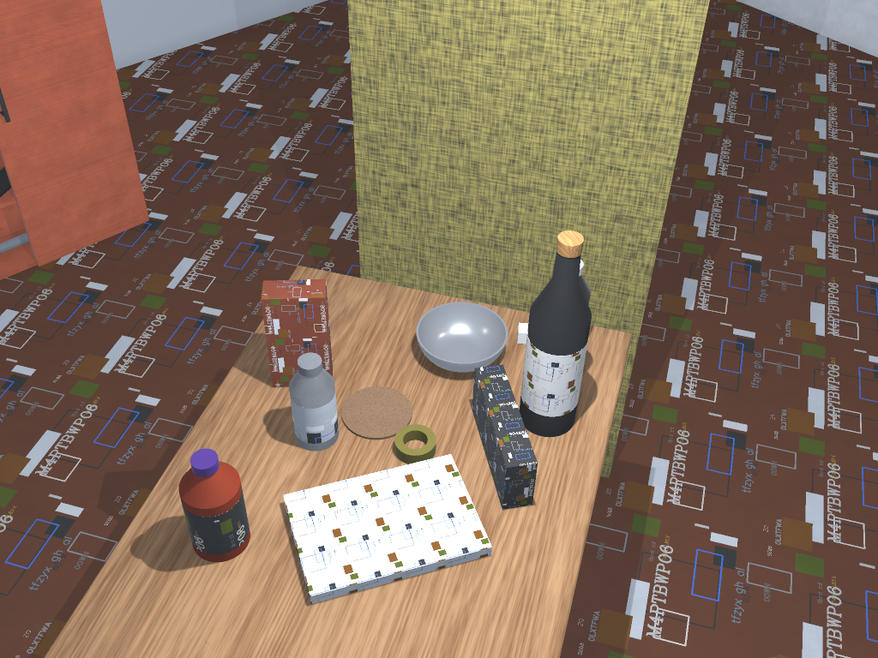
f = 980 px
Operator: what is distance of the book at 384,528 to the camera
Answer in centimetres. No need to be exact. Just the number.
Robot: 117
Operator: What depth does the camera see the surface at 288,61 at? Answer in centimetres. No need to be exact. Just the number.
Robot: 351
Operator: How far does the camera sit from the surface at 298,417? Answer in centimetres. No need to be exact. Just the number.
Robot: 125
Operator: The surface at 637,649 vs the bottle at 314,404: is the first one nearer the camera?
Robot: No
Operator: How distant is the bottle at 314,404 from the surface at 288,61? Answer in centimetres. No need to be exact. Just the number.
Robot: 255
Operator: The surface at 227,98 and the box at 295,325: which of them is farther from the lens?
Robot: surface at 227,98
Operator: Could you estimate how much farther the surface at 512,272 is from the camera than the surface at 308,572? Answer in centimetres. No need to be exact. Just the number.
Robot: 71
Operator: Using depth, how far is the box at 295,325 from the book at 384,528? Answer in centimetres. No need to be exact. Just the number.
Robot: 30
